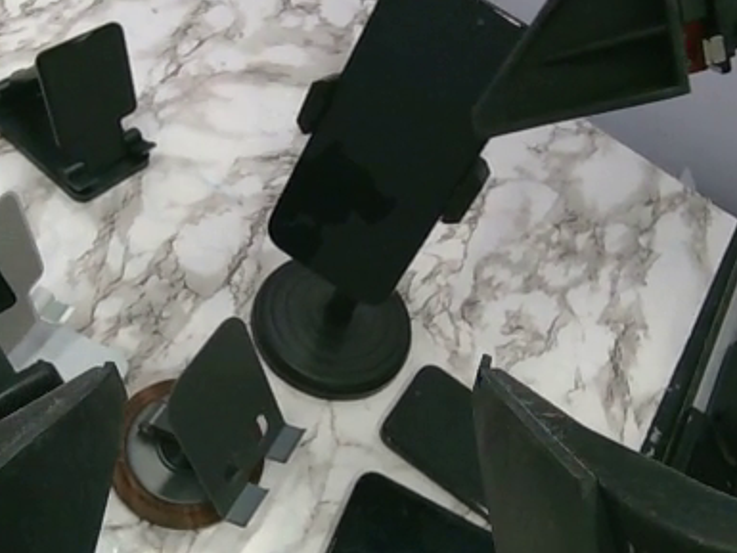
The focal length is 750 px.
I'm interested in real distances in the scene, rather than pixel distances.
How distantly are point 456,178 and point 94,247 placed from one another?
0.927ft

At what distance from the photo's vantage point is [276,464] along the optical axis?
455mm

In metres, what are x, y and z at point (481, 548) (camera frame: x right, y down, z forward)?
(0.068, 0.165, 0.455)

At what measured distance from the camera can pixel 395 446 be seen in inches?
18.90

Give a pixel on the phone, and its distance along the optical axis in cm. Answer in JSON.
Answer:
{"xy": [385, 131], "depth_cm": 33.9}

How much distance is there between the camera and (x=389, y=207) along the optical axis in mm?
352

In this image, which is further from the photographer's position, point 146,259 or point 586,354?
point 586,354

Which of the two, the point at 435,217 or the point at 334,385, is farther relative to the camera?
the point at 334,385

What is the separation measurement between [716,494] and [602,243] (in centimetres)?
59.6

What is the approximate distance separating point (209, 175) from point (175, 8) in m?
0.20

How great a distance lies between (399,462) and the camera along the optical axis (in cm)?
48.1

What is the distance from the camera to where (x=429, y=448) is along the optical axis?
48.5cm

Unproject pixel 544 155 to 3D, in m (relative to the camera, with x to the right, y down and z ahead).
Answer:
(0.163, -0.112, 0.709)

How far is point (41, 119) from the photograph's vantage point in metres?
0.54

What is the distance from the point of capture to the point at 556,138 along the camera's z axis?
728mm

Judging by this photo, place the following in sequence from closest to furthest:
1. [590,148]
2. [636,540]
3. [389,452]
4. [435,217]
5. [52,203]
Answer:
1. [636,540]
2. [435,217]
3. [389,452]
4. [52,203]
5. [590,148]

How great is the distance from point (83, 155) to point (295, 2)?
12.39 inches

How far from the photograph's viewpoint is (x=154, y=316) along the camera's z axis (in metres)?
0.49
